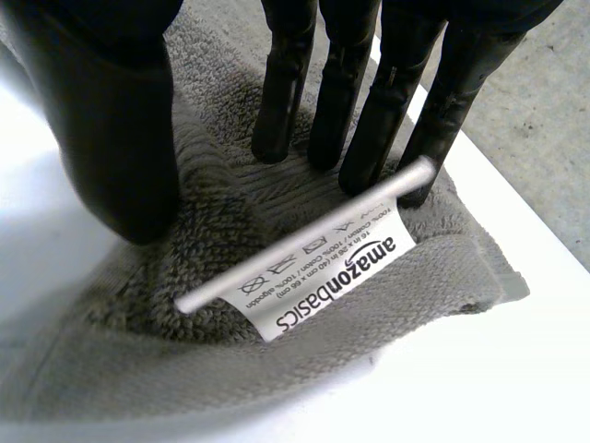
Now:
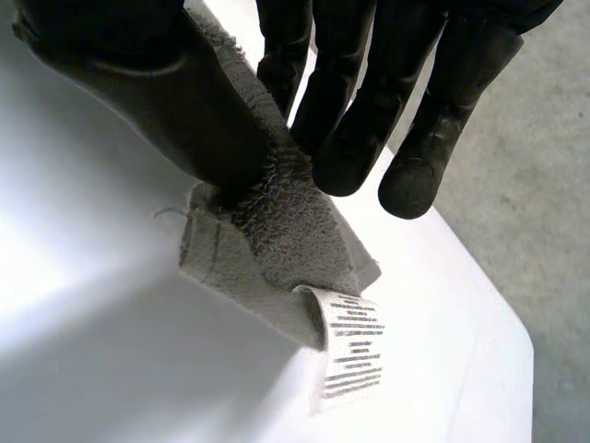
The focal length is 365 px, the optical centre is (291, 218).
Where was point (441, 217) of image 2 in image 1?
[555, 237]
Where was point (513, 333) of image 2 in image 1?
out of view
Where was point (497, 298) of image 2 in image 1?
out of view
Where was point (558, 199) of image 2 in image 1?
out of view
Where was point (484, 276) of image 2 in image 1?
out of view
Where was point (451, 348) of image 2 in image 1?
out of view
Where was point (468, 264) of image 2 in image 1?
out of view
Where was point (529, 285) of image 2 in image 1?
out of view
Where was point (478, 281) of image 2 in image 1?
out of view
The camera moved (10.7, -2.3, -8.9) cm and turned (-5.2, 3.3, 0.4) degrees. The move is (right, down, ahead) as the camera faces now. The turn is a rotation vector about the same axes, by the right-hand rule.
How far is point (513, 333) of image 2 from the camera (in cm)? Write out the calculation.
Match in image 1: out of view, so can't triangulate
Estimated depth ≈ 61.2 cm
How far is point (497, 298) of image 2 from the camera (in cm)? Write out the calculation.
Match in image 1: out of view, so can't triangulate
Estimated depth ≈ 64.9 cm
